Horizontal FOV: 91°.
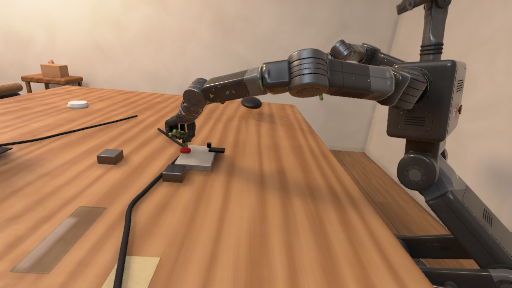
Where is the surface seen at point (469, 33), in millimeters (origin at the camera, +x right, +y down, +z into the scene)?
(1524, -789, 1810)

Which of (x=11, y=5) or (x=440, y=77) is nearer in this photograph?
(x=440, y=77)

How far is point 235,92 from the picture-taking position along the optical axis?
647mm

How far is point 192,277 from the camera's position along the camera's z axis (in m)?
0.431

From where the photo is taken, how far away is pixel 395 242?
56.0 centimetres

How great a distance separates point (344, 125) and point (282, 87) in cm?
270.4

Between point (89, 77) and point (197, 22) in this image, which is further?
point (89, 77)

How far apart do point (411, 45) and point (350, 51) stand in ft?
6.378

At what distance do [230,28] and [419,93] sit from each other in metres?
2.378

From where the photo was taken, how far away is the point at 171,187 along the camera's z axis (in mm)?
687

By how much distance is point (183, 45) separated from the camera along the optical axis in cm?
274.1

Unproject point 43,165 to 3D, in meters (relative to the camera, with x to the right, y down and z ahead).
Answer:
(-0.616, 0.062, 0.735)

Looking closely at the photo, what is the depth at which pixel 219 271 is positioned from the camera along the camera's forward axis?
17.61 inches

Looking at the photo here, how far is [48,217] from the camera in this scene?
1.758 feet

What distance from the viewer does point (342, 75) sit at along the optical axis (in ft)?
1.995

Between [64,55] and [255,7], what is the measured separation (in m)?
2.124

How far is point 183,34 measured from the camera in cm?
270.2

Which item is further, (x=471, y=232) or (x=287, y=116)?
(x=287, y=116)

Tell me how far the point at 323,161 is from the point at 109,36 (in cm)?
278.9

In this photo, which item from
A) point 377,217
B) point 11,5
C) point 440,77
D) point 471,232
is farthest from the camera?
point 11,5

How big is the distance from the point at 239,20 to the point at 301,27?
662mm

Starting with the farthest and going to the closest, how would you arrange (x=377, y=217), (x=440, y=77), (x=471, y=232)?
(x=471, y=232), (x=440, y=77), (x=377, y=217)

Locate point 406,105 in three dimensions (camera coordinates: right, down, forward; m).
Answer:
(0.425, -0.109, 0.716)
